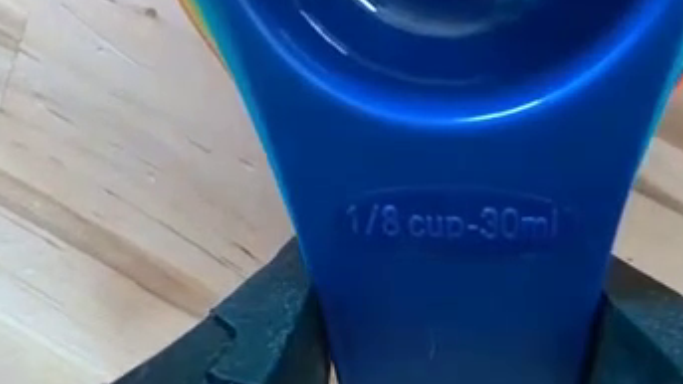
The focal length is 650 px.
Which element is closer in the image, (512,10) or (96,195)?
(512,10)

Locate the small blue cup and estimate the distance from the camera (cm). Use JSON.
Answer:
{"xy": [466, 8], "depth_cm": 7.5}

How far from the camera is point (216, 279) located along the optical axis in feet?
0.559

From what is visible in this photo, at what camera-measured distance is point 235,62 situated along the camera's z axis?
73 mm

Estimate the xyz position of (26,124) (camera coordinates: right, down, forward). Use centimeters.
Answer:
(-8.0, -1.8, 16.8)

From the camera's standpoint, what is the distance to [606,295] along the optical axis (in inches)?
3.10

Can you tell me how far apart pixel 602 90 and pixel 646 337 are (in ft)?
0.087

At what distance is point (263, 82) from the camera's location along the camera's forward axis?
0.073m

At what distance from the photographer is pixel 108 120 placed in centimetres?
16.2

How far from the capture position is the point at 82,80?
0.160 metres

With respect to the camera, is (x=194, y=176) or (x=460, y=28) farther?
(x=194, y=176)

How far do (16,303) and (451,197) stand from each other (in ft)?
0.513

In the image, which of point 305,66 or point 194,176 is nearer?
point 305,66

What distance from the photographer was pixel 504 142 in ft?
0.225

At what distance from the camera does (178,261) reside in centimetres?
17.1

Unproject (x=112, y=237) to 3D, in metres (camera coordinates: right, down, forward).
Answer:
(-0.060, 0.012, 0.173)

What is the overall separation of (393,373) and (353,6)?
0.162 ft

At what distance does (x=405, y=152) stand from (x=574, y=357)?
35mm
